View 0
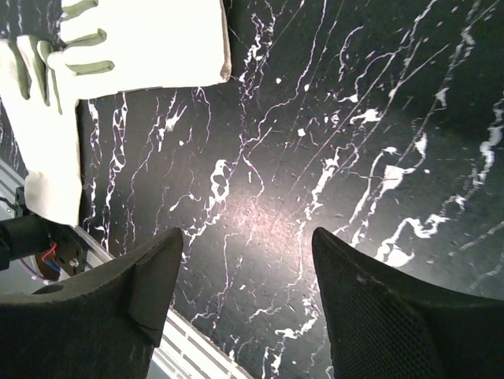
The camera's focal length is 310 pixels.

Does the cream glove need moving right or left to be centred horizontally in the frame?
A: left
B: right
B: right

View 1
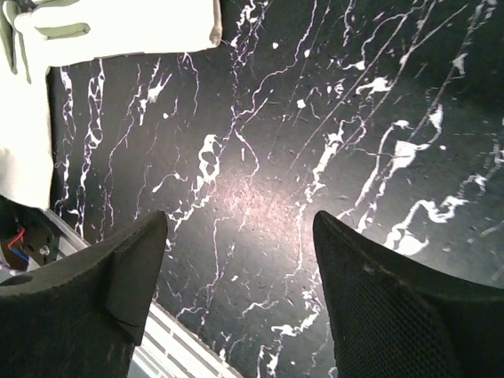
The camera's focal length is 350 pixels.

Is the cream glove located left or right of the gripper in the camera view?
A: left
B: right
A: left

